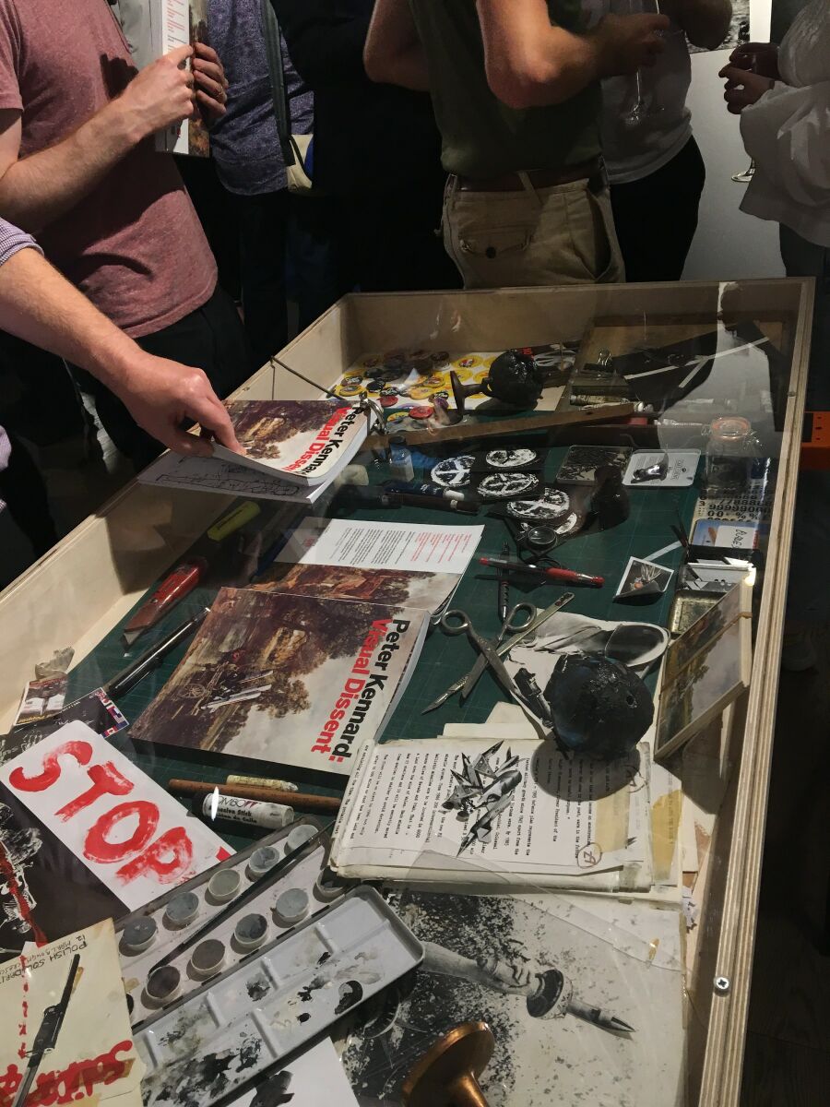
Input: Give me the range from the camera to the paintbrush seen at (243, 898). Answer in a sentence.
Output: In this image, the depth of the paintbrush seen at (243, 898) is roughly 73.4 centimeters.
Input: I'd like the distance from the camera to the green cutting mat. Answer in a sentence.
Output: The z-distance from the camera to the green cutting mat is 93.8 centimeters.
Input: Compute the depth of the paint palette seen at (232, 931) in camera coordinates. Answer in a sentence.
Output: The camera sees the paint palette seen at (232, 931) at a depth of 71.3 centimeters.
